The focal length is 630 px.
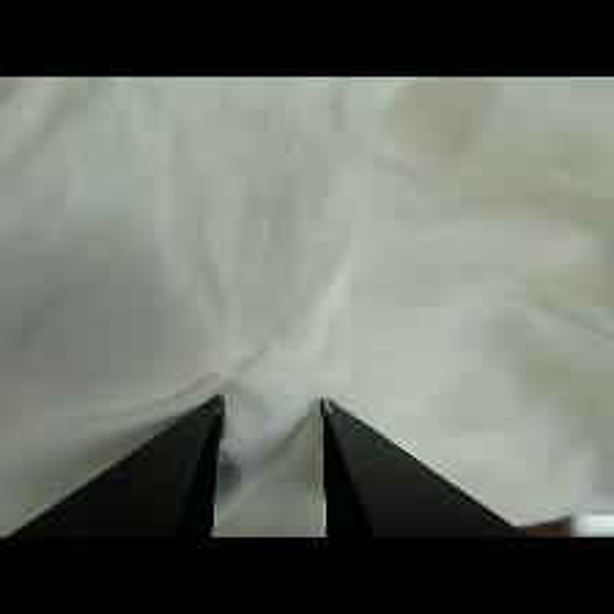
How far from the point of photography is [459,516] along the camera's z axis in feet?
0.48

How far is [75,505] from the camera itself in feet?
0.49

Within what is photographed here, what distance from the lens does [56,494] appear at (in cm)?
16.8

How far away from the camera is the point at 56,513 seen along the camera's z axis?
0.476ft

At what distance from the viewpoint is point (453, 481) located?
0.20m

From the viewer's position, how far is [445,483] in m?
0.17
